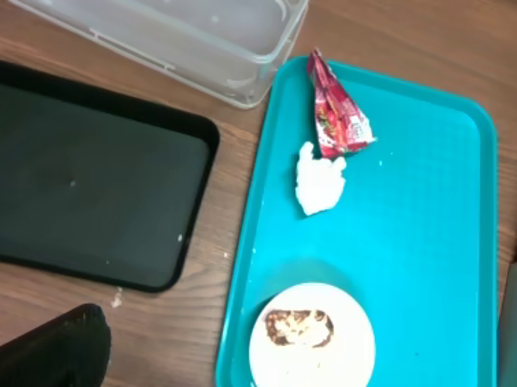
### what in-plane offset gets the end effector aligned with the small bowl at column 311, row 378 in the wrist cam view
Just 0.011 m left and 0.299 m down.

### Should you shift left or right to be lined up with the black tray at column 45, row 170?
Left, as far as I can tell.

### Looking at this photo, what's the depth of the black tray?
Close to 0.446 m.

### How far must the jaws travel forward to reach the level of the small bowl at column 311, row 378?
0.229 m ahead.

